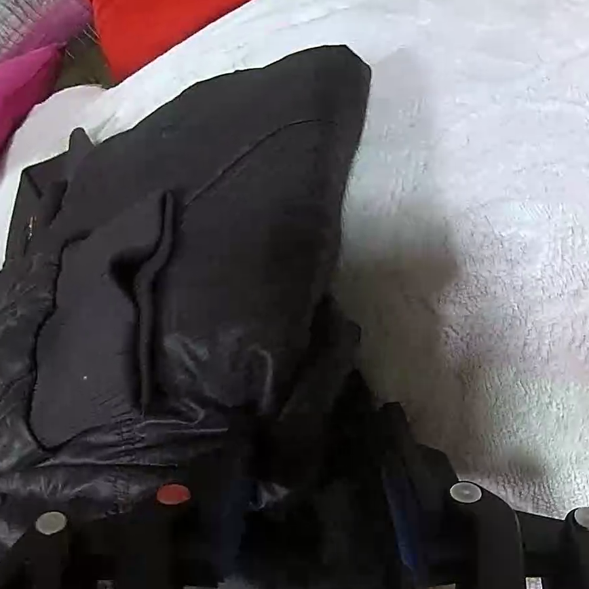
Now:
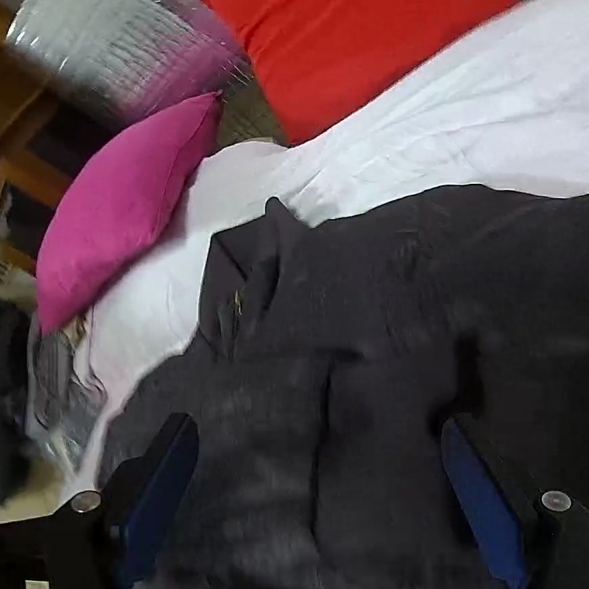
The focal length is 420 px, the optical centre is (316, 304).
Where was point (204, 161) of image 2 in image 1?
[35, 107]
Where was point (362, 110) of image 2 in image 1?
[177, 45]
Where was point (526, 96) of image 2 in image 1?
[321, 7]
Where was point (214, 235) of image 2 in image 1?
[25, 169]
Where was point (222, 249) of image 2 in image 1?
[29, 181]
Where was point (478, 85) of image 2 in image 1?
[281, 6]
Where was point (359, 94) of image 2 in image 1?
[183, 34]
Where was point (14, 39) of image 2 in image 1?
out of view
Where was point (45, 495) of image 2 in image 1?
out of view
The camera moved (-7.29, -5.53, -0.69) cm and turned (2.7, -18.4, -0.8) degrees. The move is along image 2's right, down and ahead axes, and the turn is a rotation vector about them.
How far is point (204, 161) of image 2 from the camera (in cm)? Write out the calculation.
In image 1: (35, 107)
Lens distortion: too large to triangulate
Depth: about 58.7 cm
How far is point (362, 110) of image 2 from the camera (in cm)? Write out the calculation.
In image 1: (177, 45)
Lens distortion: too large to triangulate
Depth: about 43.7 cm
